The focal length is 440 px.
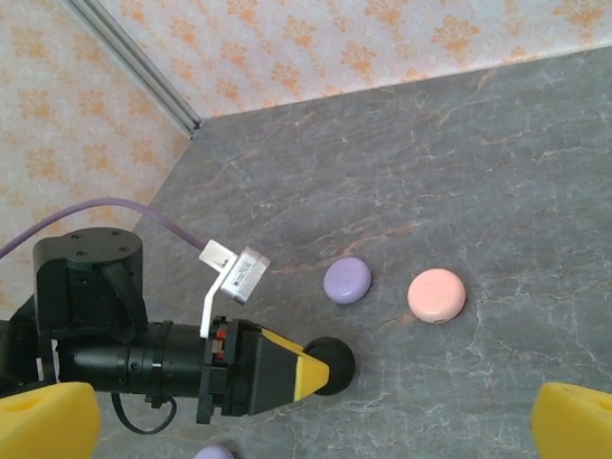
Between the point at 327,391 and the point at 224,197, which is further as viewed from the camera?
the point at 224,197

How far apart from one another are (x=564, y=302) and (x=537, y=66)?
30.2 centimetres

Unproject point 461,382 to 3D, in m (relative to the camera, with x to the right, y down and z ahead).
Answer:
(0.122, 0.120, 0.337)

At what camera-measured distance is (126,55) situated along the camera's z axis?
81.5cm

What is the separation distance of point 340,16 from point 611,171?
0.394 m

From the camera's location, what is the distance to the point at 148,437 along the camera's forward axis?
46.7 centimetres

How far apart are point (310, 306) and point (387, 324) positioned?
0.304ft

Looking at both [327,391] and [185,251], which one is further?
[185,251]

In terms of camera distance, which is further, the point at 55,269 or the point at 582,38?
the point at 582,38

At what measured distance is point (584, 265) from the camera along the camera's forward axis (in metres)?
0.341

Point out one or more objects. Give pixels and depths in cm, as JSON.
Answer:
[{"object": "lavender case", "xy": [348, 279], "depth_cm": 43.0}]

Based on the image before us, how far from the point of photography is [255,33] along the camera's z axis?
2.245ft

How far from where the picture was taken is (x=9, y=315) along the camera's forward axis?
0.697 meters

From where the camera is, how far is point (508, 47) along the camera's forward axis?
1.760 feet

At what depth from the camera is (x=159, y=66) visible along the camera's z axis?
848mm

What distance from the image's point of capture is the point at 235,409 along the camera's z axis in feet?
1.066

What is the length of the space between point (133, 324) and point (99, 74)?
642 millimetres

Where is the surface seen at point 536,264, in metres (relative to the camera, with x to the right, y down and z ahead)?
(0.194, 0.030, 0.362)
